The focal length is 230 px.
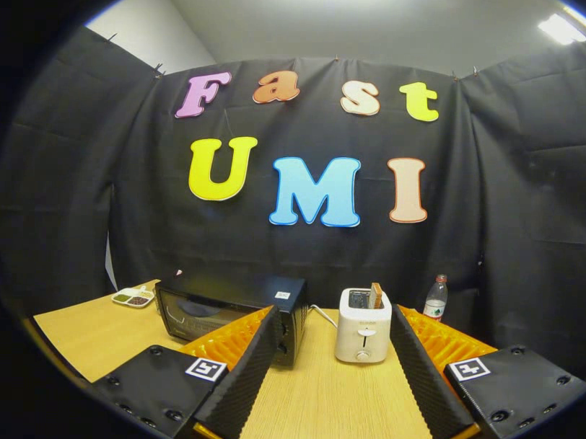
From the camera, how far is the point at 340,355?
0.42 m

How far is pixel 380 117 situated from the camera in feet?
2.90

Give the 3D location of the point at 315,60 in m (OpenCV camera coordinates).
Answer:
(0.057, -0.941, 0.930)

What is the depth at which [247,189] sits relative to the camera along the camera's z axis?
38.32 inches

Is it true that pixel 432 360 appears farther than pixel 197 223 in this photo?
No

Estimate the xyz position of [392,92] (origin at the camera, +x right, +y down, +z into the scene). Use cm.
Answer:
(43.5, -69.8, 87.0)

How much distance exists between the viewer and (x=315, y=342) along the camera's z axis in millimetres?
508

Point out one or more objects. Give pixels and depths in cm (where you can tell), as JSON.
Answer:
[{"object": "clear bottle", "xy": [435, 298]}, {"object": "small white tray", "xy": [133, 298]}, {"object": "oven", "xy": [230, 314], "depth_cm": 40.7}, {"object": "white toaster", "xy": [363, 325], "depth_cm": 40.9}, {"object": "table", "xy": [328, 404]}, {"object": "white cord", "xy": [324, 315]}]

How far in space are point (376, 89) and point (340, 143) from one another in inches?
15.27

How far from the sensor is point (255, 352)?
0.311 feet

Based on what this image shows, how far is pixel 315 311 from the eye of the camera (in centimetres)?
68.5

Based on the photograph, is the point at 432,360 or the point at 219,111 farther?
the point at 219,111

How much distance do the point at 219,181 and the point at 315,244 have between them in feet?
1.74

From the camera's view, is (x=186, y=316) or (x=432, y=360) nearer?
(x=432, y=360)

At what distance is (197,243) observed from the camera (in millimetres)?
1001

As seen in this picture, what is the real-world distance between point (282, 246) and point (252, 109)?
74.4cm

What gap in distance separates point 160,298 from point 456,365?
561 mm

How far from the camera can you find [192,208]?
101.2 centimetres
